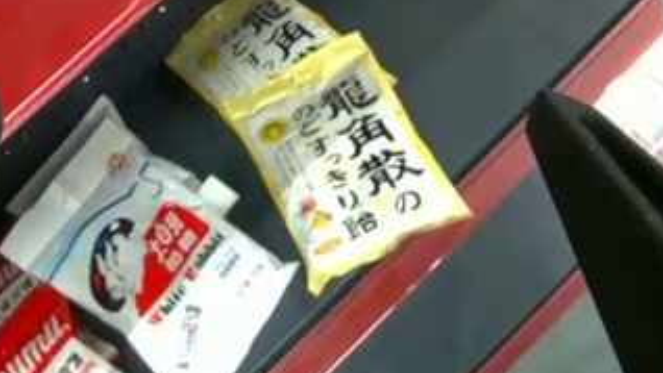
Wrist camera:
[INFO] viewer distance to the spot at pixel (103, 326): 524 millimeters.
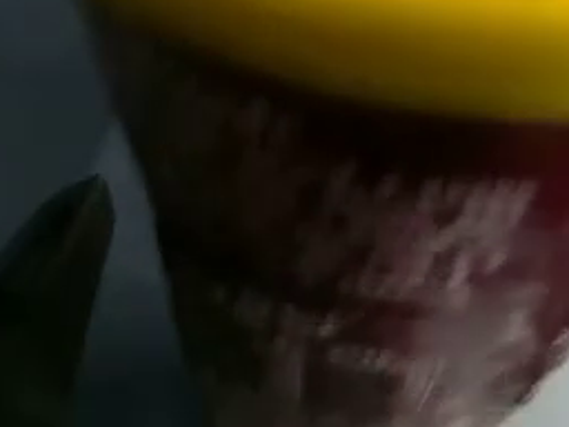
[INFO] viewer distance to the spot at pixel (41, 32): 321 millimeters.
